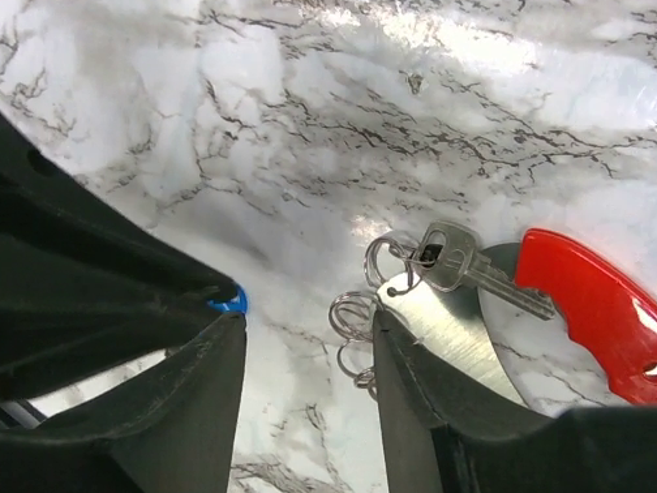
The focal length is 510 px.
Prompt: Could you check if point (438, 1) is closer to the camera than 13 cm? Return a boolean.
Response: false

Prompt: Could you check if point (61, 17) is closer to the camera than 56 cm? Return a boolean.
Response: true

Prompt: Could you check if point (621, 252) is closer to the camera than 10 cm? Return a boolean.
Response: false

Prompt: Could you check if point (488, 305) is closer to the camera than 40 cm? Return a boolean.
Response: true

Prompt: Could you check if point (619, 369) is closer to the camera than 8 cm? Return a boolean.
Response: false

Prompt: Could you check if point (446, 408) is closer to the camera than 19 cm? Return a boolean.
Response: true

